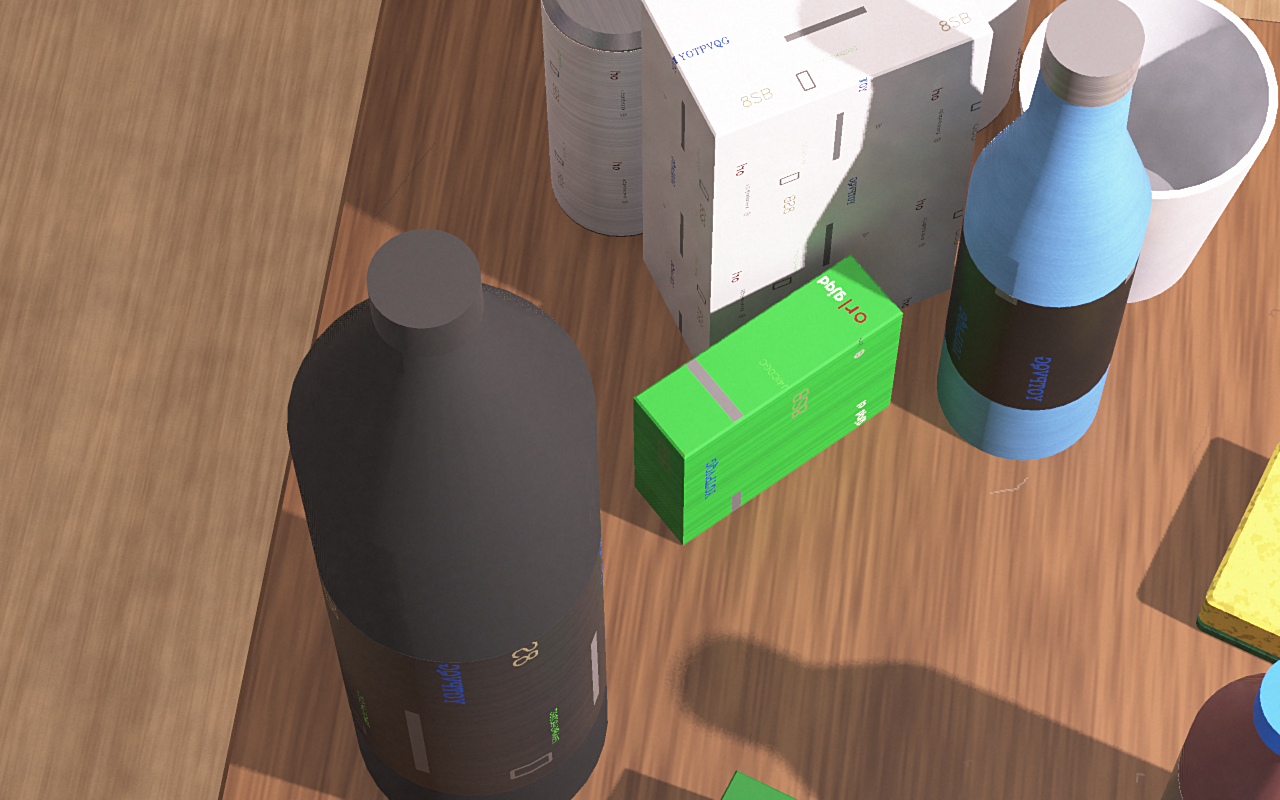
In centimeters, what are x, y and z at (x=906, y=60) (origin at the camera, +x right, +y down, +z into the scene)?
(8.6, -11.0, 102.6)

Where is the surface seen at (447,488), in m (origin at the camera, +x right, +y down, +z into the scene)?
(-0.053, 0.024, 0.868)

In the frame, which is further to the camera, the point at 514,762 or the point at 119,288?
the point at 119,288

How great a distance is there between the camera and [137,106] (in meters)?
2.140

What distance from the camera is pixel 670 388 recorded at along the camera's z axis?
3.561 ft

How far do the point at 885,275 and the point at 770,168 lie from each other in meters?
0.119

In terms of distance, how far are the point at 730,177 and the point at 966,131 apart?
9.4cm

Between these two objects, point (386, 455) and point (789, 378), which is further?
point (789, 378)

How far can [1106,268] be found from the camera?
1.033 meters

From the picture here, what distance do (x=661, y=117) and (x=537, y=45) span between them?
0.569ft

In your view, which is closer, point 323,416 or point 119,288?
point 323,416

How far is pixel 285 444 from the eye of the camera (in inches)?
79.64

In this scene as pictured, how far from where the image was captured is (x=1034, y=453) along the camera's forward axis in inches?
45.18

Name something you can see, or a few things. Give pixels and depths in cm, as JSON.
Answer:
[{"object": "box", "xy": [765, 399], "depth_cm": 108.3}]

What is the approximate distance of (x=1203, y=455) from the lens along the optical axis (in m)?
1.152

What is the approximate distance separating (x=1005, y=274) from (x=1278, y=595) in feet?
0.521

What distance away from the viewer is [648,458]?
3.645 ft

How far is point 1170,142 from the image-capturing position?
1.185 meters
